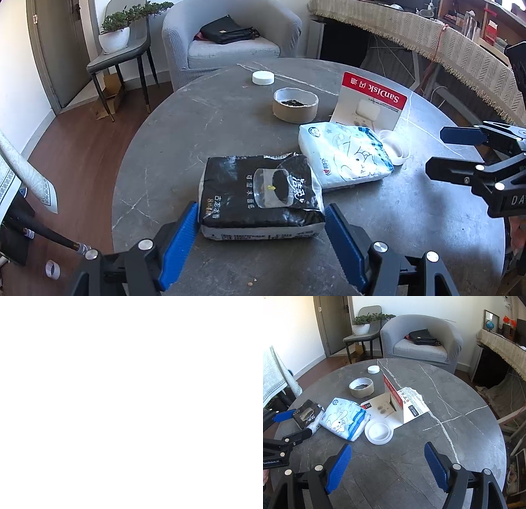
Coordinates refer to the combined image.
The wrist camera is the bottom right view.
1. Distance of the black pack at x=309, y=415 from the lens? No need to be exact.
161mm
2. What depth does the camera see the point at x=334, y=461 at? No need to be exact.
71mm
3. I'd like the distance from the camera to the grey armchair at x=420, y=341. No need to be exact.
992mm
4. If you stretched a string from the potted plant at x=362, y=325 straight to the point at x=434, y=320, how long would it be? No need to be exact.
829mm
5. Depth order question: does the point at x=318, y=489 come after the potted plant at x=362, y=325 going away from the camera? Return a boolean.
False
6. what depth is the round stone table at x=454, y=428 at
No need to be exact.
168mm
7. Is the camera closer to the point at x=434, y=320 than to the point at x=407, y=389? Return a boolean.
False
